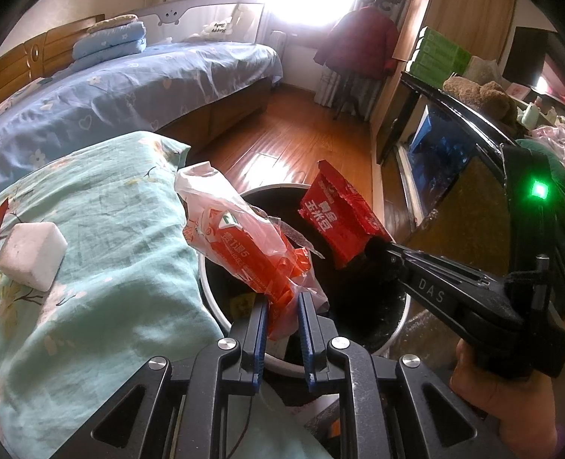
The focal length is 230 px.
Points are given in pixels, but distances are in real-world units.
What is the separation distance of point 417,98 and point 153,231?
107.1 centimetres

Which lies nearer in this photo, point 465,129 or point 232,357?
point 232,357

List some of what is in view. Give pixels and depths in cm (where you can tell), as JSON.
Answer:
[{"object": "trash bin", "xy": [219, 314], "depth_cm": 14.3}, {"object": "clear orange wrapper", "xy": [242, 247]}, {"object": "green bedspread", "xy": [92, 265], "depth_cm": 12.8}, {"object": "white block", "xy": [30, 256]}]

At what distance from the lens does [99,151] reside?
214mm

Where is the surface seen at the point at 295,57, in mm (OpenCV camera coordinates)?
(125, -1725, 1832)

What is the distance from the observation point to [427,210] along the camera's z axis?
52.6 cm

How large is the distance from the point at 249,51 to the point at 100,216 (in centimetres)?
125.5

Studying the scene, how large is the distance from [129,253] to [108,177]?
0.113 meters

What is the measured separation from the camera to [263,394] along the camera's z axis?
4.62 inches

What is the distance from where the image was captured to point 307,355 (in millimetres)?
73

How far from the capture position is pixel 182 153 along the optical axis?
32.5 cm

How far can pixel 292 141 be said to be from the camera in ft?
4.296

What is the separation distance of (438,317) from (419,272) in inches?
1.00

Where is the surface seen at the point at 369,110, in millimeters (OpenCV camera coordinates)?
(803, -1123, 1847)

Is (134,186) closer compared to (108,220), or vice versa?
(108,220)

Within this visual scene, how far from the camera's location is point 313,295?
0.407 ft

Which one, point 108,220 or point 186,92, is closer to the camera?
point 108,220

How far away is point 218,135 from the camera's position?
1.175 m
